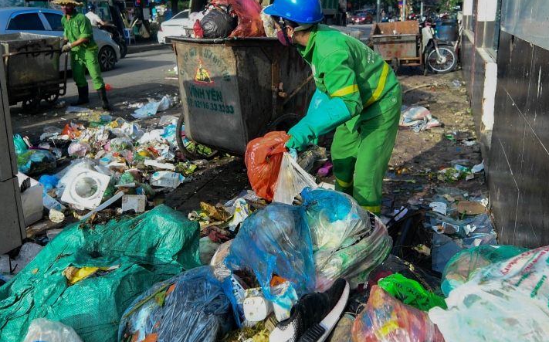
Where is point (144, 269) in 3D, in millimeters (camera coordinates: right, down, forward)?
(-563, 426, 2313)

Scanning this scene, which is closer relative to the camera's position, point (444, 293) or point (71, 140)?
point (444, 293)

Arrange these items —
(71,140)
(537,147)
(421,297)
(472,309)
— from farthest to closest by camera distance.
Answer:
1. (71,140)
2. (537,147)
3. (421,297)
4. (472,309)

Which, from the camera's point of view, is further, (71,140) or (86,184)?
(71,140)

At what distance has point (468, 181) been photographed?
561 cm

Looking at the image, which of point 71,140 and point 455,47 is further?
point 455,47

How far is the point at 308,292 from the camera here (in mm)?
2154

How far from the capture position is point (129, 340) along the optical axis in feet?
6.29

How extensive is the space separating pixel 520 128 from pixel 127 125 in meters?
4.98

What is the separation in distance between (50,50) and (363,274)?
746 centimetres

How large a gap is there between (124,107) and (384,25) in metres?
7.33

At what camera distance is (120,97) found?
9883 millimetres

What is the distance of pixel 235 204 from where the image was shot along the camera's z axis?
4404mm

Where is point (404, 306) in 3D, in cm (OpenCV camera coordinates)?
(40, 43, 181)

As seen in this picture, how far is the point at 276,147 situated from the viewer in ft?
11.5

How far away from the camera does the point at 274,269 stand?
7.21 ft

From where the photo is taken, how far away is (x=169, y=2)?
31.7m

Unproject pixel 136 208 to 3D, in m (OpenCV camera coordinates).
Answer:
(-1.18, 0.32, 4.56)

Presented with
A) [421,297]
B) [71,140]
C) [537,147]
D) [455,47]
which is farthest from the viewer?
[455,47]

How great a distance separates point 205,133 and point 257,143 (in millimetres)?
2052

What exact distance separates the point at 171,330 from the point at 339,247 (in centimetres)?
78

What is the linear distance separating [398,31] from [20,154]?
398 inches

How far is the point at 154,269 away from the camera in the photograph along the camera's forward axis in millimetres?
2432
